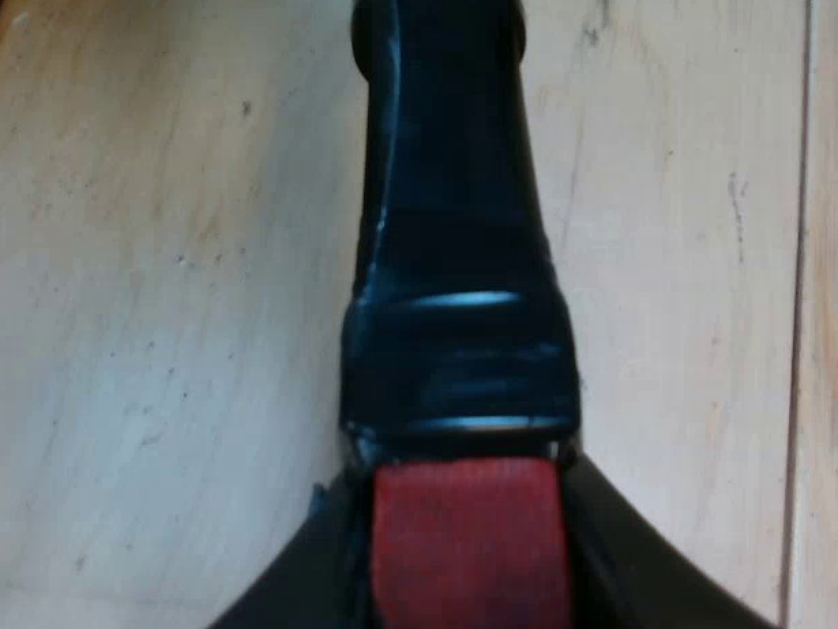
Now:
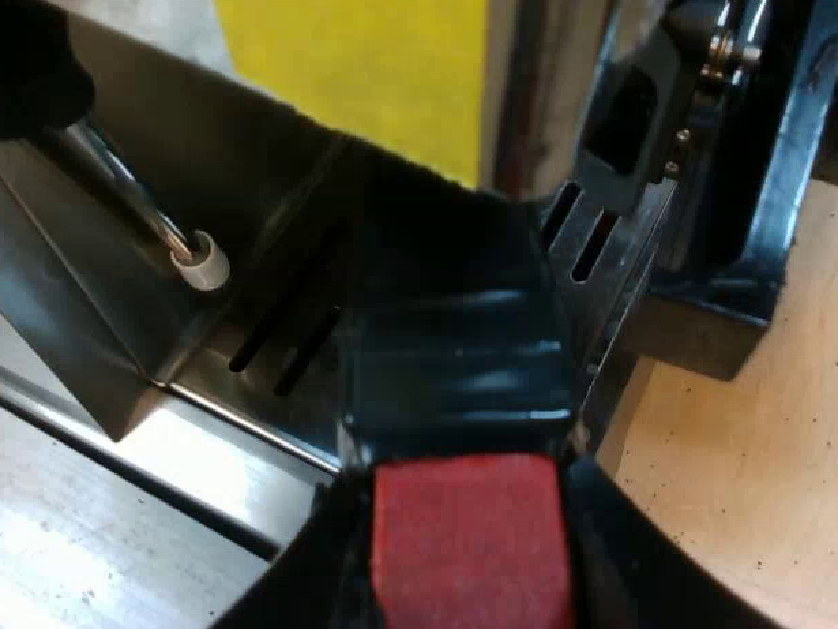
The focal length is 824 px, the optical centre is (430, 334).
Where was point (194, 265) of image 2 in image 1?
out of view
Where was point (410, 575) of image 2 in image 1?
moved
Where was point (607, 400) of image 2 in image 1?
out of view
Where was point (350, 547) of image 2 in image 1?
on the gripper
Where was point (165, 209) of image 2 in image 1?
out of view
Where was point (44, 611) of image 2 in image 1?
out of view
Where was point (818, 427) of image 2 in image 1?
[153, 357]
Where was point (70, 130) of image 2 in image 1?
out of view
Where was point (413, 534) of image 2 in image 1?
moved
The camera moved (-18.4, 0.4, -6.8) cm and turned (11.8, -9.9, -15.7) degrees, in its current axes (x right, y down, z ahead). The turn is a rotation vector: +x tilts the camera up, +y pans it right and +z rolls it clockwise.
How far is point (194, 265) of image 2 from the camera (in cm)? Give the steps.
Match in image 1: out of view, so can't triangulate
Depth by eye ~ 22.3 cm
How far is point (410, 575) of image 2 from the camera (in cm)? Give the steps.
Match in image 1: it moved, so can't triangulate
Depth by eye ~ 8.4 cm
